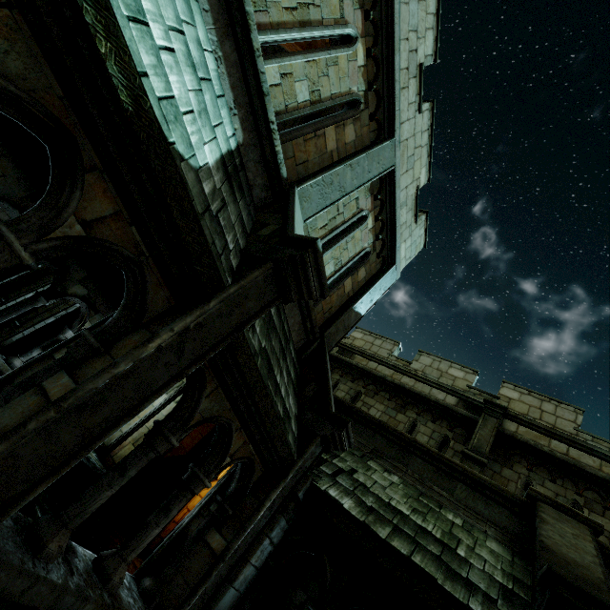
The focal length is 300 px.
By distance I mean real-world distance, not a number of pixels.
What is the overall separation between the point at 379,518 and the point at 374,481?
33.5 inches

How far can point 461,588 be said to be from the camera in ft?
12.2

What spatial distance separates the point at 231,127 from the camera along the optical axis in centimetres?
379

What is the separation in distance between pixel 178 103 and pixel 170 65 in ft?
0.82

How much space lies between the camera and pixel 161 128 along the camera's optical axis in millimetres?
2109

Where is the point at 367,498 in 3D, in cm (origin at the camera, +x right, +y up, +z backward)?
(99, -308, -484)

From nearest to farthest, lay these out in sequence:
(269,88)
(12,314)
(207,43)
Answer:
1. (207,43)
2. (269,88)
3. (12,314)

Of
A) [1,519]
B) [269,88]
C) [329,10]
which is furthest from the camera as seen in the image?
[329,10]

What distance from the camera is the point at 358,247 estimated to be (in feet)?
24.0

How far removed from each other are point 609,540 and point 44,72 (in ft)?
40.2

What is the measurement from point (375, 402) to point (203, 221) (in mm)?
10207

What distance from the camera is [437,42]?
7008mm

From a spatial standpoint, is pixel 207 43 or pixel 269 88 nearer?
pixel 207 43

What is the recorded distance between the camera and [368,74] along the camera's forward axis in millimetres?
5871

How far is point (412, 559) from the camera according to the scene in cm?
393

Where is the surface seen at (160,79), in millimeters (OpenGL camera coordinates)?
(-1003, 1566, -2119)

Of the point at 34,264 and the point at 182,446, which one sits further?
the point at 182,446

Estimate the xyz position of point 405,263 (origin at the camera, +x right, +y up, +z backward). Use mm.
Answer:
(3050, 1257, -9250)

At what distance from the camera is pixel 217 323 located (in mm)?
2795

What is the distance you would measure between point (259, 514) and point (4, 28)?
16.8ft

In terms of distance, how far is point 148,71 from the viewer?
1984 mm

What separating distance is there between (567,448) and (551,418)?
3.04 ft

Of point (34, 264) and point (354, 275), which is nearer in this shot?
point (34, 264)
